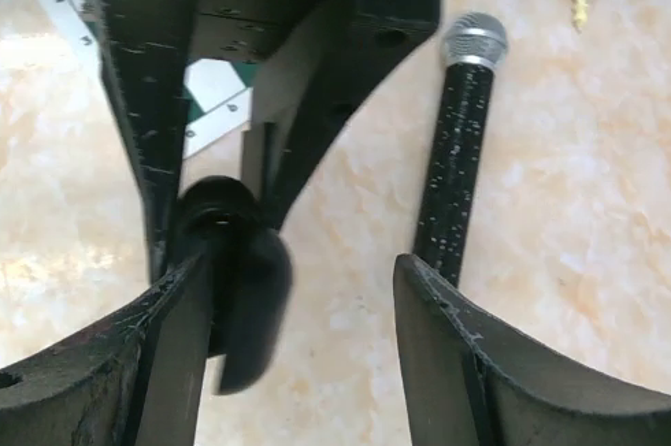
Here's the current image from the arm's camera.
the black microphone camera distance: 17.7 in
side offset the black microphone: right 4.8 in
